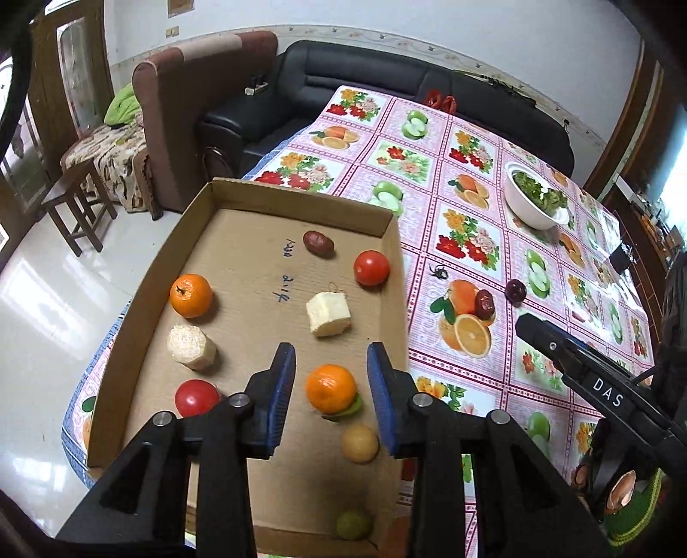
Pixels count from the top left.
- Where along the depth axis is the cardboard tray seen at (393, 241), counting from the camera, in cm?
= 24.9
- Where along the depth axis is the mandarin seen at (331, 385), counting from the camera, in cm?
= 15.9
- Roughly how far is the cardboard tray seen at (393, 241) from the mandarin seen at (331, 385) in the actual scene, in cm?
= 15.1
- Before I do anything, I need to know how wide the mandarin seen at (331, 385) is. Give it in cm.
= 3.2
